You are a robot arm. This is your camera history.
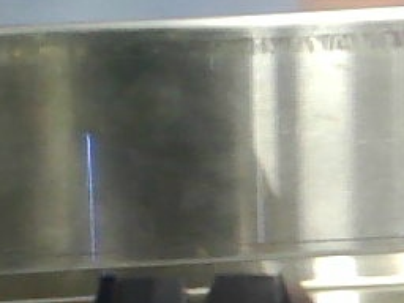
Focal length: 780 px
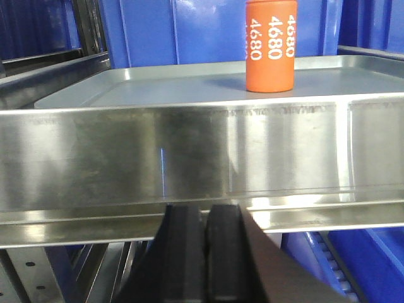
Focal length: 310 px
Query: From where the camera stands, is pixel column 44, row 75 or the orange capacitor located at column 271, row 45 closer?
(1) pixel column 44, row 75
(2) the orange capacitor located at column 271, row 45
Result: 2
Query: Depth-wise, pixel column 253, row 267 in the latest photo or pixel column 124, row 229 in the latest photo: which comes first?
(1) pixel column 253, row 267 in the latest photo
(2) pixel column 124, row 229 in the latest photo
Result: 1
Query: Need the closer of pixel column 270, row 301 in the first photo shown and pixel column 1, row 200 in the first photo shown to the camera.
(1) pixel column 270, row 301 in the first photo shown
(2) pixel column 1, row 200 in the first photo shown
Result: 1
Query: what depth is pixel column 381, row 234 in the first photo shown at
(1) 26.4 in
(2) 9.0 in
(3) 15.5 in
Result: 2
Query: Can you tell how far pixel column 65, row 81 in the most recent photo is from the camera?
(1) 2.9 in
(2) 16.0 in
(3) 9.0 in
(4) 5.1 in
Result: 2
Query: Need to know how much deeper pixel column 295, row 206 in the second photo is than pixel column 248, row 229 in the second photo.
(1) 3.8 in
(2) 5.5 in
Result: 2
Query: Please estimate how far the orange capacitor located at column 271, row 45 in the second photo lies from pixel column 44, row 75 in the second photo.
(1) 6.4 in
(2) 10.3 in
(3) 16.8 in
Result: 2
